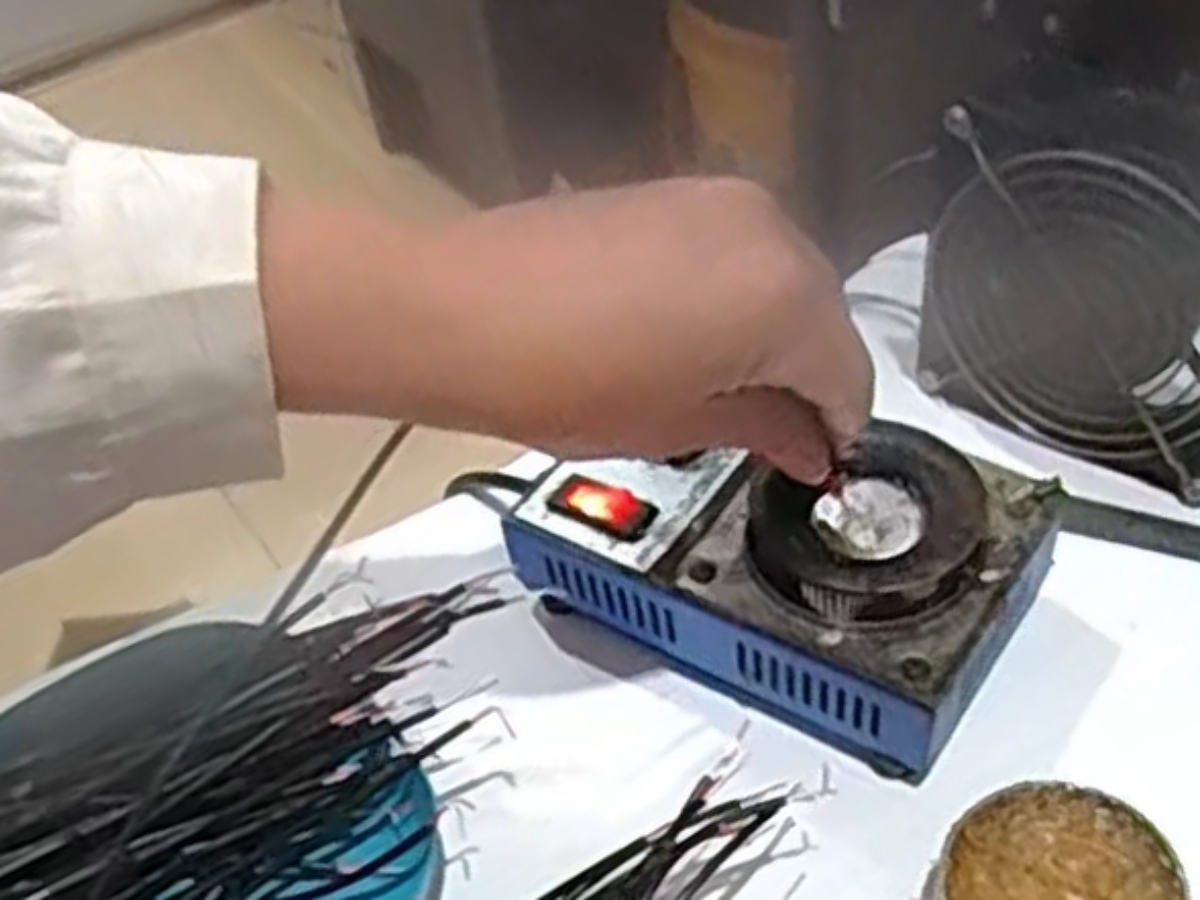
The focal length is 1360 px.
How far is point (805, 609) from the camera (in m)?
0.39
